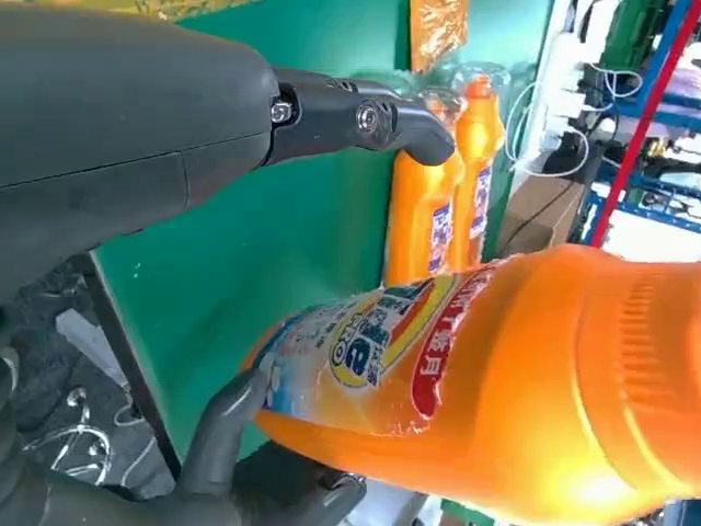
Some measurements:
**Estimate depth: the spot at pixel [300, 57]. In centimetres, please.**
33.8 cm.

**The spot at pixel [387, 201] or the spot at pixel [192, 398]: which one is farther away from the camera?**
The spot at pixel [387, 201].

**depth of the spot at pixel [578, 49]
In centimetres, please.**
91.5 cm.

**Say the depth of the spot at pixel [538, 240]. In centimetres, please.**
92.7 cm.

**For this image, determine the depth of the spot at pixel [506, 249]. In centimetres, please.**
96.9 cm.

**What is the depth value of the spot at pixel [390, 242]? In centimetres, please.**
53.6 cm.

